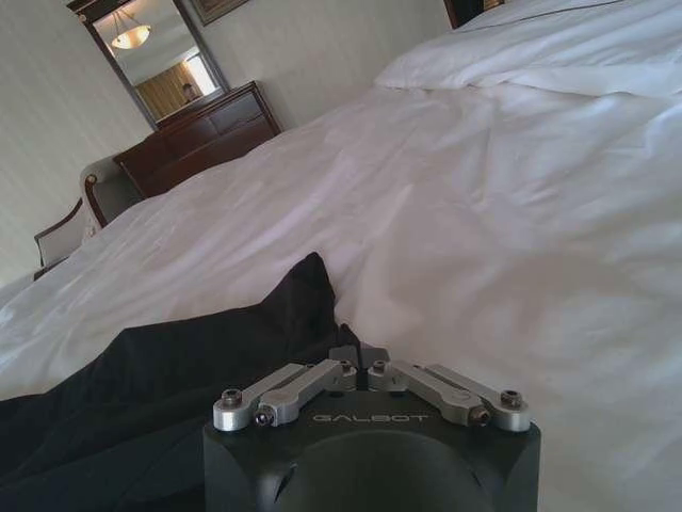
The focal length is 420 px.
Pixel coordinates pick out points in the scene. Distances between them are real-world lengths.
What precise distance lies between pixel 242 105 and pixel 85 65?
1321 millimetres

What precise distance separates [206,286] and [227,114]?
9.048 feet

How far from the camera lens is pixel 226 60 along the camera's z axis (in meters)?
3.252

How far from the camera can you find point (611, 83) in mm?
423

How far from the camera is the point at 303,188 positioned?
2.236ft

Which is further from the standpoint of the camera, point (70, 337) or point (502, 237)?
point (70, 337)

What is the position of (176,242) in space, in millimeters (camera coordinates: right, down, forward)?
(-294, -29, 764)

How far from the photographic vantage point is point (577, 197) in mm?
315

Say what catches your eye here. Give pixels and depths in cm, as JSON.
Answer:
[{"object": "black fabric", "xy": [214, 364], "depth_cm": 32.3}]

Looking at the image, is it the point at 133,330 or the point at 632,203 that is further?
the point at 133,330

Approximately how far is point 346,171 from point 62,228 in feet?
12.109

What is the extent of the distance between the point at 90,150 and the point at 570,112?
12.492ft

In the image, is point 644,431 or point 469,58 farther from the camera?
point 469,58

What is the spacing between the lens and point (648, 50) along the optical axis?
1.261ft

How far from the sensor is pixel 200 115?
2.961m

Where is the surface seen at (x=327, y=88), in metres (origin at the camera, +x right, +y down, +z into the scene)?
(-0.075, -1.393, 3.399)

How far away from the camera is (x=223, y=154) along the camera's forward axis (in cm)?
306.8

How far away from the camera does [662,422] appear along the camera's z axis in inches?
6.09
